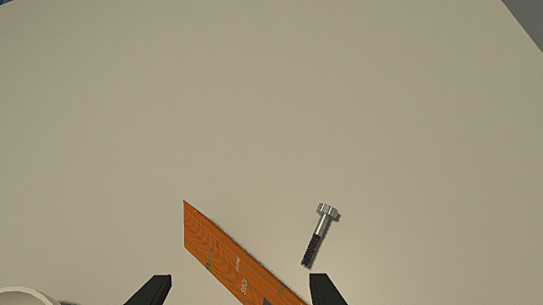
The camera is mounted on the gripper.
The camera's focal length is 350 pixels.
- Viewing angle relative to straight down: 33 deg
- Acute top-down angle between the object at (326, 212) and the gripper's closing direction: 63 deg
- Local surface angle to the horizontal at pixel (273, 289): 56 deg
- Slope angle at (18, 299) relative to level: 71 deg
